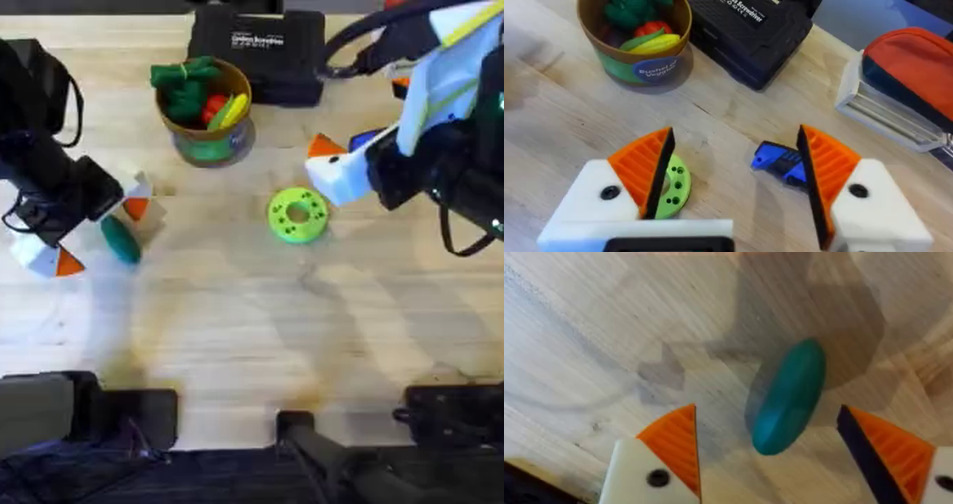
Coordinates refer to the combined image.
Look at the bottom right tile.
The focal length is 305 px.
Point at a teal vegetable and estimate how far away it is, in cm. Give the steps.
Location: (788, 396)
Opposite edges: (768, 387), (814, 409)
Apparent size = sqrt((814 - 768)^2 + (409 - 387)^2) = 51 px
Real size: about 3.2 cm
Depth = focal length * real size / apparent size = 305 * 3.2 / 51 = 19.1 cm
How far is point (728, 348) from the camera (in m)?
0.199
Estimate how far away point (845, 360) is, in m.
0.205
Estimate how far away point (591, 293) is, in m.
0.178
